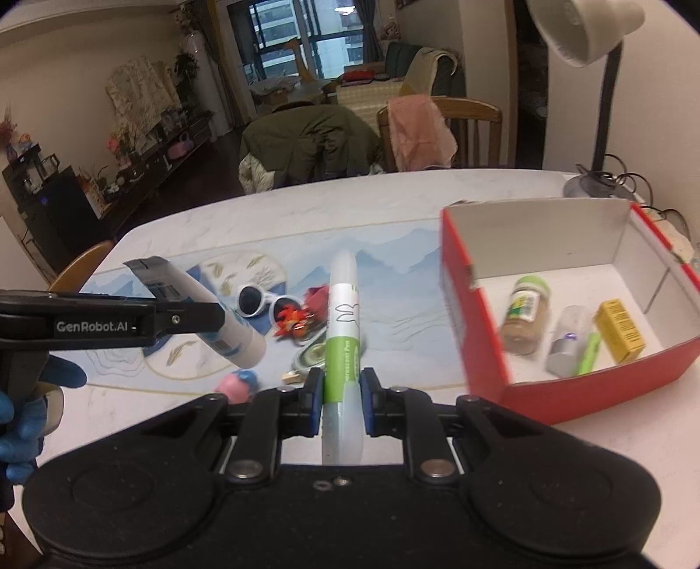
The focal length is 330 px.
Question: What's the camera depth reading for the point at <82, 259>, in cm?
Answer: approx. 65 cm

Question: Depth to the point at <551, 265>, please. In cm, please.
Answer: approx. 37 cm

Question: I'd like to know the distance between the point at <490, 62> and the point at <502, 175>. In cm, please.
Answer: approx. 161 cm

Question: How far back from the lens is the point at <158, 343>, in cm?
Answer: approx. 42 cm

Question: Checking: how far is the point at <292, 71> from my camera right now, in cm?
Answer: approx. 382 cm

Question: Of the two, the point at <502, 175> and the point at <566, 236>, which is closest to the camera?
Answer: the point at <566, 236>

Question: What's the camera depth reading for the point at <490, 62>, in cm?
Answer: approx. 147 cm

Question: Please estimate how far the point at <158, 343> lies from the point at <292, 71>. In cm, please.
Answer: approx. 478 cm

